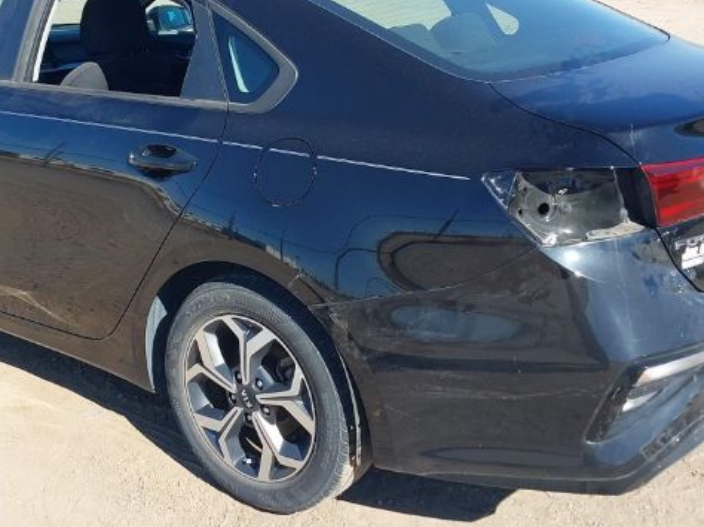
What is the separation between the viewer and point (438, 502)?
10.6ft

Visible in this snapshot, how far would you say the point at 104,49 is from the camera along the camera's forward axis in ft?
12.6

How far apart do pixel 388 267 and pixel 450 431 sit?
0.46 metres

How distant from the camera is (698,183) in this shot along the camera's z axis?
252 centimetres

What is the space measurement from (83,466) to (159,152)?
112cm

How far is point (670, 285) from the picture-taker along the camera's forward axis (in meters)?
2.51

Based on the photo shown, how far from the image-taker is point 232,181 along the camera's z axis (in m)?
2.82

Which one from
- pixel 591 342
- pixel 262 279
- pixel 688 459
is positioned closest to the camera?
pixel 591 342

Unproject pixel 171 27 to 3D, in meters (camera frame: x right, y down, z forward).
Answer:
(-0.74, -0.97, 3.99)

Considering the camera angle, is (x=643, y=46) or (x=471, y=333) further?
(x=643, y=46)

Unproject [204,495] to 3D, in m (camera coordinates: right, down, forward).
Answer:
(-0.48, 0.74, 3.22)

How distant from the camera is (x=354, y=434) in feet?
9.28

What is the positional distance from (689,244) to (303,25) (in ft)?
3.95

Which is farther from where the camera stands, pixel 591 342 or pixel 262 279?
pixel 262 279

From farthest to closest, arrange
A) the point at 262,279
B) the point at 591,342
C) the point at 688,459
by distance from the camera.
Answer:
1. the point at 688,459
2. the point at 262,279
3. the point at 591,342

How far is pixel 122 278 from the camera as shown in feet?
10.4

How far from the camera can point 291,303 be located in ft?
9.23

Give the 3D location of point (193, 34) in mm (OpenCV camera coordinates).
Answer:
(-503, -729, 3116)

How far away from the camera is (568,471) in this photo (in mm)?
2582

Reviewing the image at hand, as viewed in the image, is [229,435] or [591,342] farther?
[229,435]

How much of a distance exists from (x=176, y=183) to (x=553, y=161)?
44.7 inches

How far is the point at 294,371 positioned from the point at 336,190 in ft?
1.89

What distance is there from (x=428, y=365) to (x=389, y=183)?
18.8 inches
